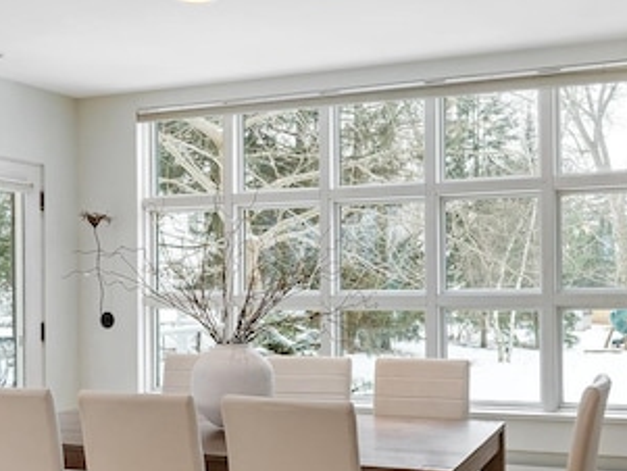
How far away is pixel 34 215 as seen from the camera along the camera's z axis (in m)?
5.50

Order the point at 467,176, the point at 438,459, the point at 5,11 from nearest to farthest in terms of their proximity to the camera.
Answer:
the point at 438,459 < the point at 5,11 < the point at 467,176

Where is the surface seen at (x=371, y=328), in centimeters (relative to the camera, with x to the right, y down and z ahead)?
(33, 53, 514)

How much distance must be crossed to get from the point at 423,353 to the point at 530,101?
58.3 inches

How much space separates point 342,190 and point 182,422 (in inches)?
110

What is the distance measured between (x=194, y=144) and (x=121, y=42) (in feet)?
3.94

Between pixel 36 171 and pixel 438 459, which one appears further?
pixel 36 171

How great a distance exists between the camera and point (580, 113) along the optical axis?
4758 millimetres

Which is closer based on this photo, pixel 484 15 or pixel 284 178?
pixel 484 15

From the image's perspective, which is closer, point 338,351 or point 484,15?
point 484,15

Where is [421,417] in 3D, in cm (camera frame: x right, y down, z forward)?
(44, 74, 364)

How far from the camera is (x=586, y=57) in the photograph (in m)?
4.65

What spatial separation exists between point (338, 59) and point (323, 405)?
2.88 metres

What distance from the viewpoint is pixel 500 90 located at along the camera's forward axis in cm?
482

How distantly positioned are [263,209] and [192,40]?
127cm

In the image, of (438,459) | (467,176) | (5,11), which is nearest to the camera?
(438,459)

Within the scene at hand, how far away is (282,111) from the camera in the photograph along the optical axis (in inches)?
214

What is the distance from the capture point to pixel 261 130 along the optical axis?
5.52 metres

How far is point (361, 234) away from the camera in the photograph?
521 cm

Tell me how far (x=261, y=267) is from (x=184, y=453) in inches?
112

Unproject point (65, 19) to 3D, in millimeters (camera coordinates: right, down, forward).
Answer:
(-1126, -975, 4161)

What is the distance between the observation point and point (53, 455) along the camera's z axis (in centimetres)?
284

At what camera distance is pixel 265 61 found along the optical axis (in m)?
4.97
